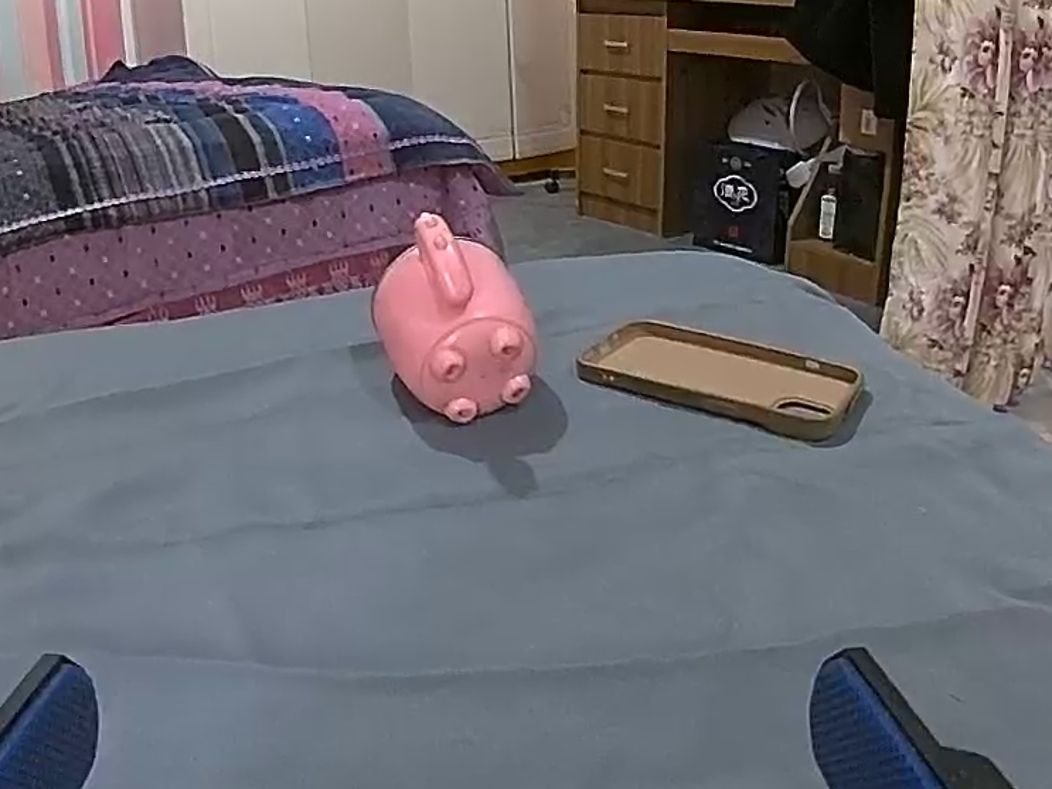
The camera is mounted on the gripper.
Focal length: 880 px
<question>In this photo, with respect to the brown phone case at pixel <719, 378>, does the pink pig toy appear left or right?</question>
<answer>left</answer>
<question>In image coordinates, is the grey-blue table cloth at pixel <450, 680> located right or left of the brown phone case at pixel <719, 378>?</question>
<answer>left</answer>
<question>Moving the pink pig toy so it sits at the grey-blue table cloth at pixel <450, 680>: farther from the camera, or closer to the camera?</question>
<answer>closer</answer>
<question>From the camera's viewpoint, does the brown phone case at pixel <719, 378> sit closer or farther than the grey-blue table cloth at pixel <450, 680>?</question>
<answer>farther</answer>
